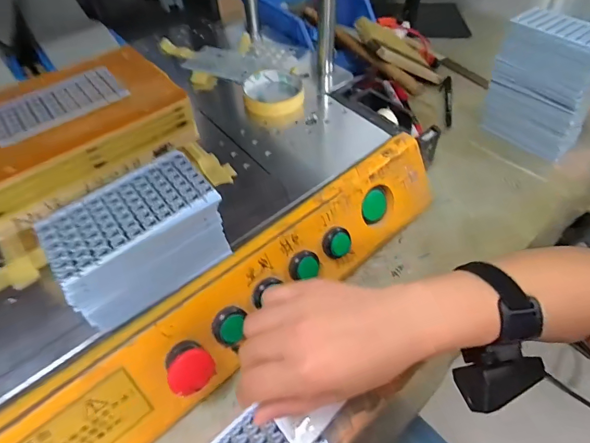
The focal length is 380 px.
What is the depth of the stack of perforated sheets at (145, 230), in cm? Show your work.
Edge pixels: (56, 283), (221, 197)
Physical size ≈ 15.1 cm
Apparent size = √((221 - 56)² + (283 - 197)²) = 186 px
Distance = focal length · physical size / apparent size = 380 · 15.1 / 186 = 30.8 cm
